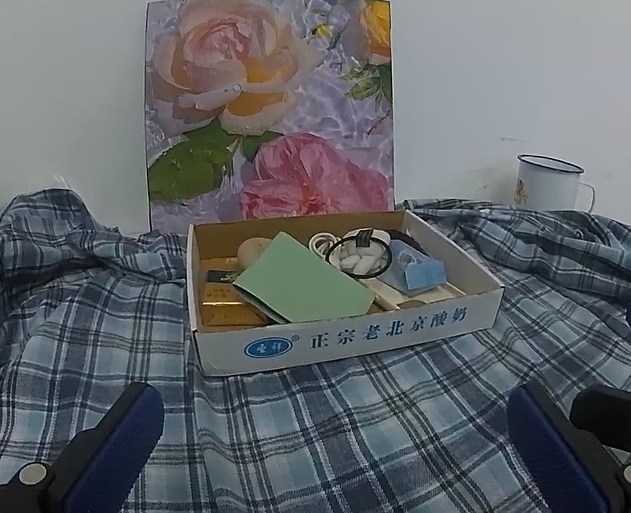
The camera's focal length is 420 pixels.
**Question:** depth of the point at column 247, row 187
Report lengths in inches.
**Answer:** 18.4 in

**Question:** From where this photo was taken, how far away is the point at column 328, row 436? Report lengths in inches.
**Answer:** 8.8 in

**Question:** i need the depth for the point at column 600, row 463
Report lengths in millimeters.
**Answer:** 64 mm

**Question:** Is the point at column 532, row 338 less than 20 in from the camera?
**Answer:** yes

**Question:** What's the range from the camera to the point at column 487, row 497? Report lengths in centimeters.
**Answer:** 17.6 cm

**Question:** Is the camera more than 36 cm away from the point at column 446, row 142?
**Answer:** yes

